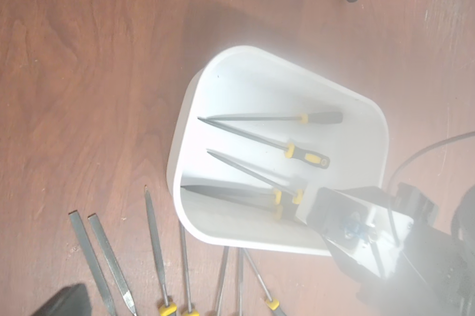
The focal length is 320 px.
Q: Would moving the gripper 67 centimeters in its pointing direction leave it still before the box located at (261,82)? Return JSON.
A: {"result": false}
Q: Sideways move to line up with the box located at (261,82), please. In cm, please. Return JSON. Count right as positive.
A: {"right_cm": 2.7}
